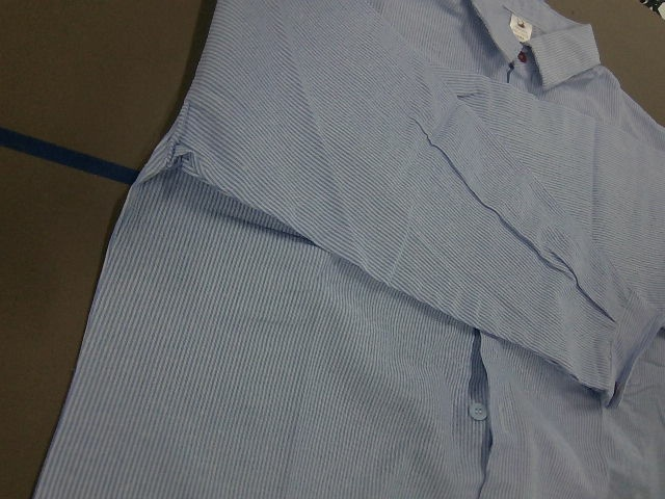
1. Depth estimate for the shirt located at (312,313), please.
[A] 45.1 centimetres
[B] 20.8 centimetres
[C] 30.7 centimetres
C
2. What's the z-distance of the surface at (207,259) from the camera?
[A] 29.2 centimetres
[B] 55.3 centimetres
A
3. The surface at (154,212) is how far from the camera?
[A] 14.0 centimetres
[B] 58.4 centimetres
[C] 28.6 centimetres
C
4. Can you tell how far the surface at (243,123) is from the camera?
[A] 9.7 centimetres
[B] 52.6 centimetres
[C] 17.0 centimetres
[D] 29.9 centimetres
D
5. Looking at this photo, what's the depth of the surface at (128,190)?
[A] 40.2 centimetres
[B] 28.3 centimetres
B
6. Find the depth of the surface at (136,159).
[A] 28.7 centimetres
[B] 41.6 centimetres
A
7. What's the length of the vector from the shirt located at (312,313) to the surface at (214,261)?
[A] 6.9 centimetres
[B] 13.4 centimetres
A
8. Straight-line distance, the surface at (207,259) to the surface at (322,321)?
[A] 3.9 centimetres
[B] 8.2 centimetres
B
